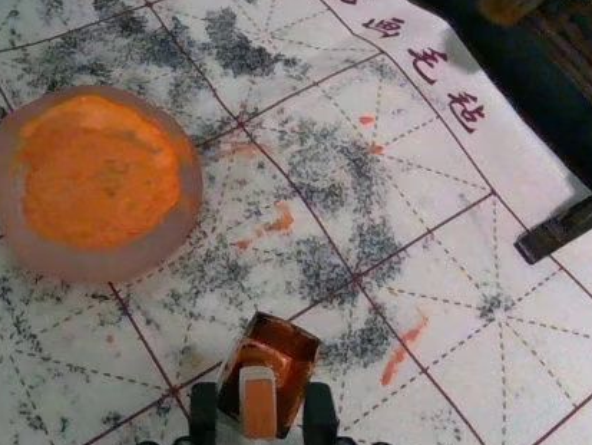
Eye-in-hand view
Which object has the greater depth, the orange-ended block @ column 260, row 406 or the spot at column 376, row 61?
the spot at column 376, row 61
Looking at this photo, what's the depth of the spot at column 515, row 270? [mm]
I'd say 290 mm.
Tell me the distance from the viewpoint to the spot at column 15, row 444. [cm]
It's roughly 20.2 cm from the lens.
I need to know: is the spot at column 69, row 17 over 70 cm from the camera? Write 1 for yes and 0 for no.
0
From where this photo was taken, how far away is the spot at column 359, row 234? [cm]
Around 27.9 cm.
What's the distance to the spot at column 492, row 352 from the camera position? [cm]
Somewhere near 26.6 cm.
